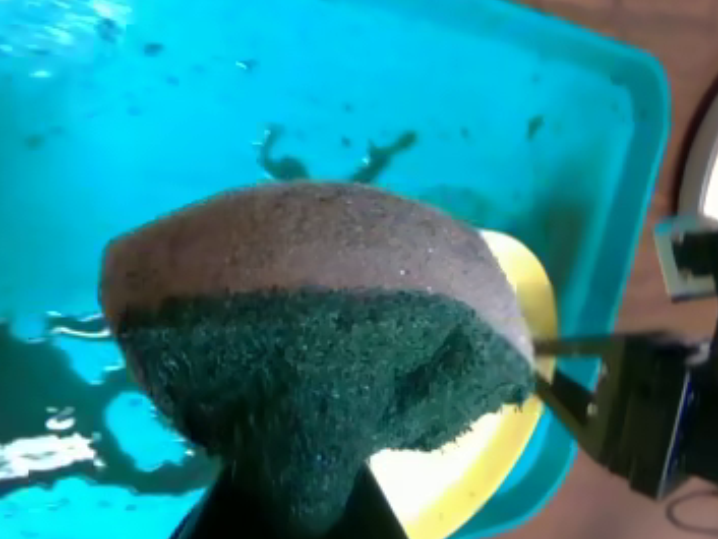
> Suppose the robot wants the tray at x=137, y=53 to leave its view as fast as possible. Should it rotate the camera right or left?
right
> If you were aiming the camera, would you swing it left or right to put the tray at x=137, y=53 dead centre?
left
